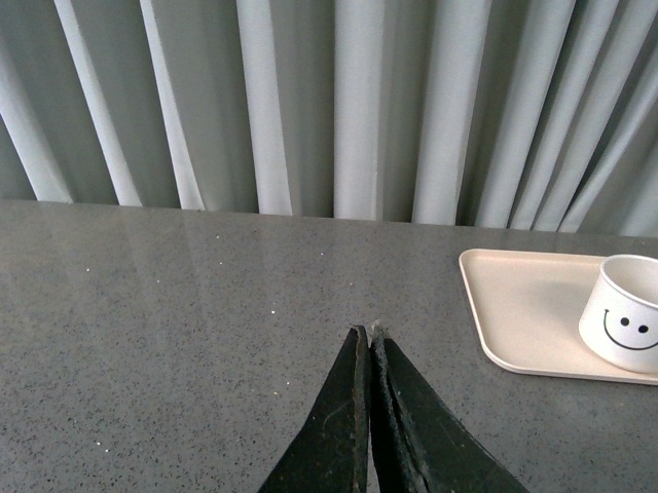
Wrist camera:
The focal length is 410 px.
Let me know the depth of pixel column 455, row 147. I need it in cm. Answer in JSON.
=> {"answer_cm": 59.7}
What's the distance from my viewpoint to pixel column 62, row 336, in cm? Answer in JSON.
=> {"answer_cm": 44.0}
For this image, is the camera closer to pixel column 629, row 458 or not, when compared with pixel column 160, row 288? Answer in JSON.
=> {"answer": true}
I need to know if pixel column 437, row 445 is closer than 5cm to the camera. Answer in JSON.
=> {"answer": false}
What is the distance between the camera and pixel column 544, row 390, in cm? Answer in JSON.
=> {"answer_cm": 38.2}
